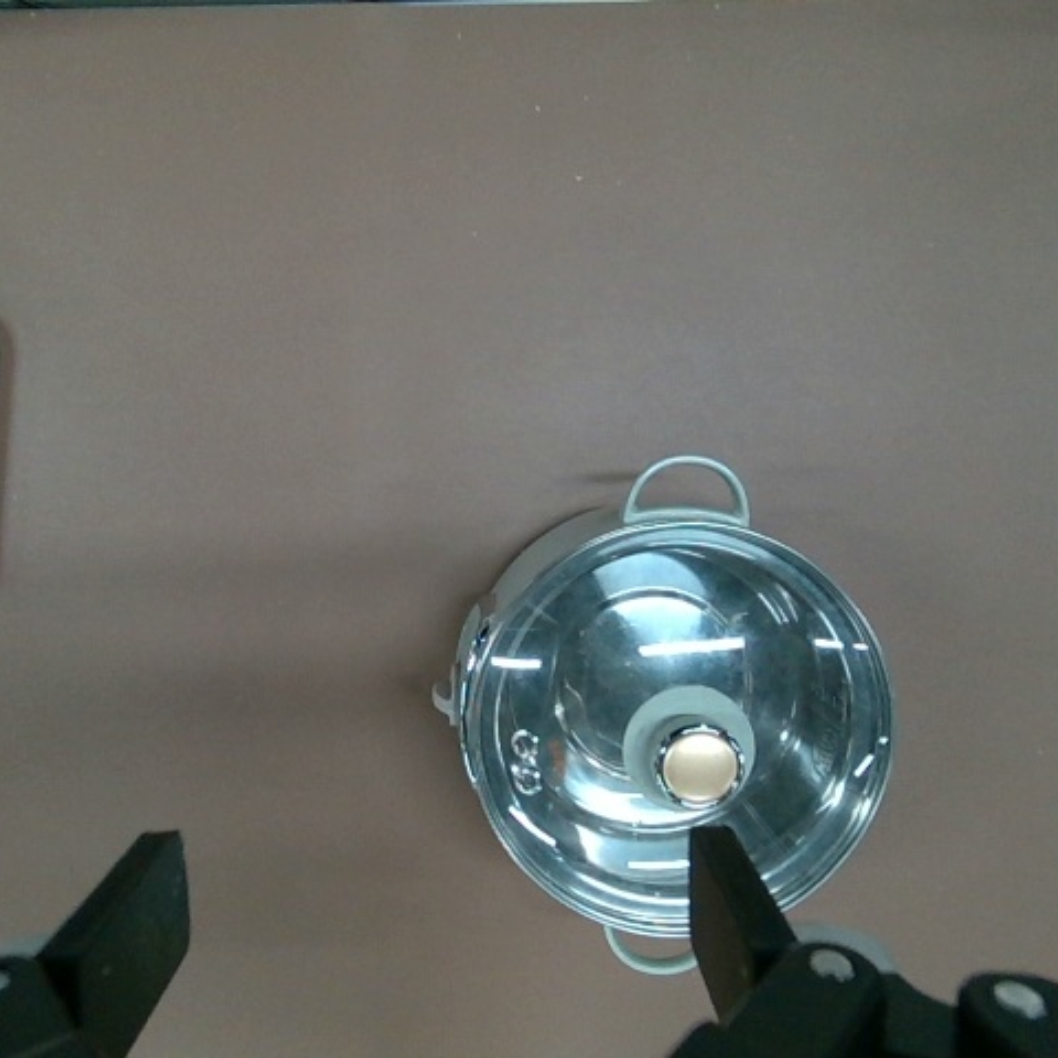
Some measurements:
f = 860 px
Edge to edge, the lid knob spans 4.2 cm.
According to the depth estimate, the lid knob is 42.4 cm from the camera.
